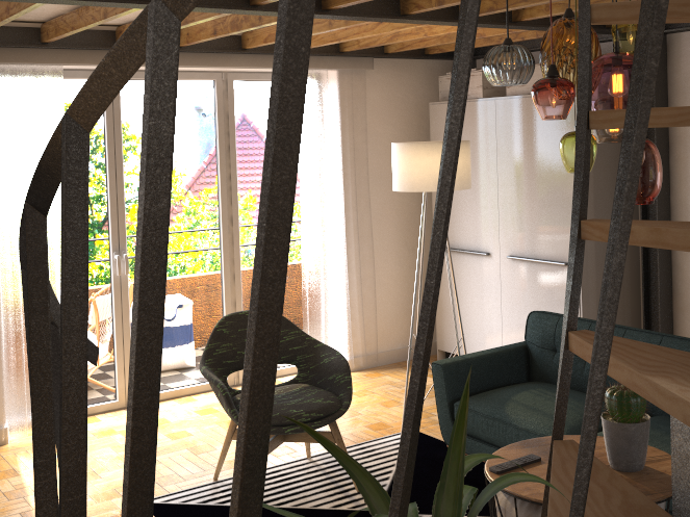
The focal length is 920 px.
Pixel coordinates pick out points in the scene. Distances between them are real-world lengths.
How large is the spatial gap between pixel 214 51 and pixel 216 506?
291cm

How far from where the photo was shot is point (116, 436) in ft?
18.9

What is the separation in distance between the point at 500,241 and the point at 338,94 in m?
1.59

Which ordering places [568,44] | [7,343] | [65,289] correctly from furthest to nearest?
[7,343] → [568,44] → [65,289]

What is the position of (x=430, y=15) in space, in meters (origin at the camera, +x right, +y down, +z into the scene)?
(0.45, -1.28, 4.76)

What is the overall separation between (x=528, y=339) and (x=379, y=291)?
220 centimetres

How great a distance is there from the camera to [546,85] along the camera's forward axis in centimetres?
299

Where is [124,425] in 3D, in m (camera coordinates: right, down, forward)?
(-1.37, 1.04, 5.96)

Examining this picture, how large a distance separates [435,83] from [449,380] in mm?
3193

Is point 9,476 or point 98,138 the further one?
point 98,138

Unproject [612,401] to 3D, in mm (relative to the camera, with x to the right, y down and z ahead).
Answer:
(897, 476, 3114)

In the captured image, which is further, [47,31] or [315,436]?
[47,31]

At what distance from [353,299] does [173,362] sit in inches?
54.3

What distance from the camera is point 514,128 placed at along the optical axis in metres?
6.19

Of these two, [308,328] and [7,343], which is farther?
[308,328]

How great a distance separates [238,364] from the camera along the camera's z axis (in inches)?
195

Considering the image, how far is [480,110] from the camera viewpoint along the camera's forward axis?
647 cm

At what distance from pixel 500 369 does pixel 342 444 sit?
929 mm

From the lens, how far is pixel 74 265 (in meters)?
1.34

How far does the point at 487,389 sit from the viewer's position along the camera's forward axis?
16.1 feet

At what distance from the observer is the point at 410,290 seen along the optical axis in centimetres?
728

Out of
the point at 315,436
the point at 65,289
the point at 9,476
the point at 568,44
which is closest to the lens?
the point at 315,436

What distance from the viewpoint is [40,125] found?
5.59 m
